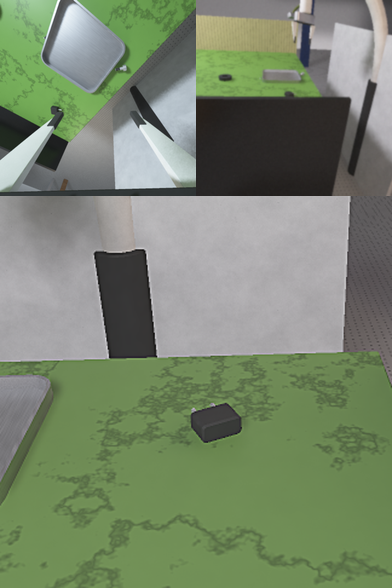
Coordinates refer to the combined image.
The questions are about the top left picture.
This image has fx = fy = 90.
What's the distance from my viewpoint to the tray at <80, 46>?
10.8 inches
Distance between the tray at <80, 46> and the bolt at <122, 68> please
5.6 inches
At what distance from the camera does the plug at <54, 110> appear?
15.2 inches
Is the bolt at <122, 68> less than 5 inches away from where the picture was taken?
no
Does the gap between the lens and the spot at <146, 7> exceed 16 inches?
no
